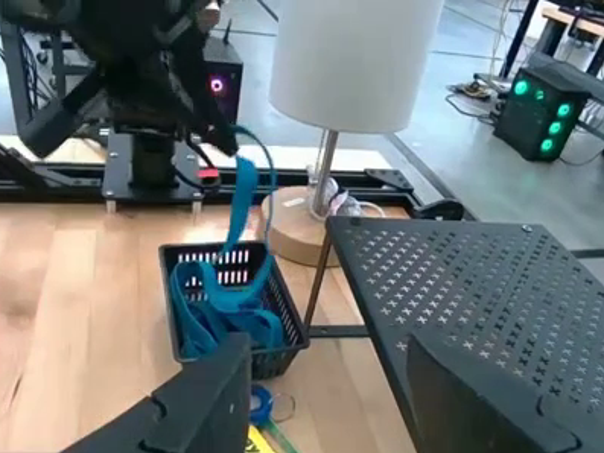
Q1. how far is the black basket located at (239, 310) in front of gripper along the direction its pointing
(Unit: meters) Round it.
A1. 0.31

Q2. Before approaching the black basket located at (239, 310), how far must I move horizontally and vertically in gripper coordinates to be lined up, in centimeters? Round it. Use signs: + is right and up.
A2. [-6, -14]

